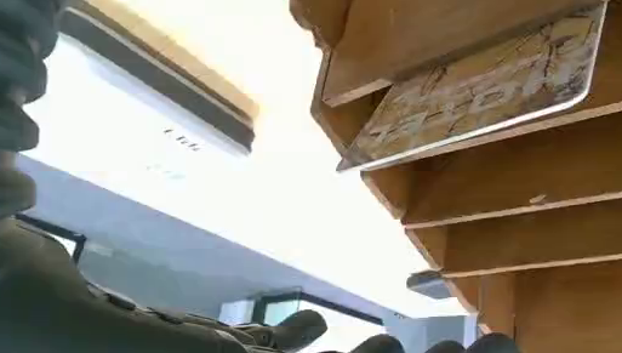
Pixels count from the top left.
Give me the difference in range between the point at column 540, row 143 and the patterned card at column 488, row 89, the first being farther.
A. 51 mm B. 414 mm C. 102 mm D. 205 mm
A
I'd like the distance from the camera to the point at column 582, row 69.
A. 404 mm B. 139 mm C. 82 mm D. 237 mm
C
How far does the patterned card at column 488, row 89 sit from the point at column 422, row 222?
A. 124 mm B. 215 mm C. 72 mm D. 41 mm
C
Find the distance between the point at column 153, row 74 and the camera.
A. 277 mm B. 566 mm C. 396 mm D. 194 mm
A
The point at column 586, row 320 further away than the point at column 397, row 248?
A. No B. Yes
A
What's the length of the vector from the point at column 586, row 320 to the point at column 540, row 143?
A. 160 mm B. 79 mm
B
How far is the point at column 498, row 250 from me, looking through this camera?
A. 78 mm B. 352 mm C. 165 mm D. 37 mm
C
